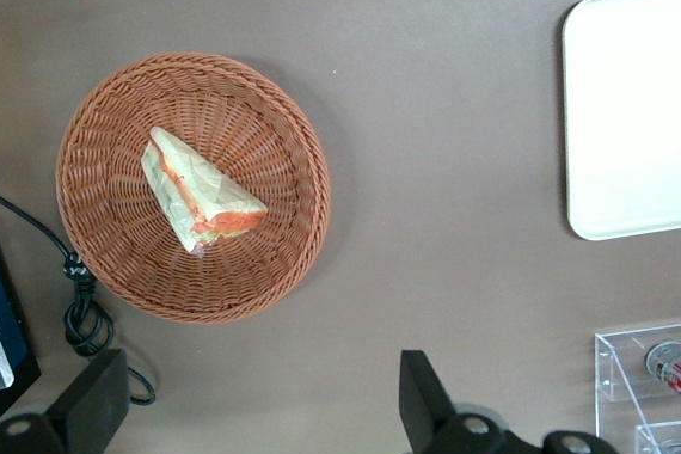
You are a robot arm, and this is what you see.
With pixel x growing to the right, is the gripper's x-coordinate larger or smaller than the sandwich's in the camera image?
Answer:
larger
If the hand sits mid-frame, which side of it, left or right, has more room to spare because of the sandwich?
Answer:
right
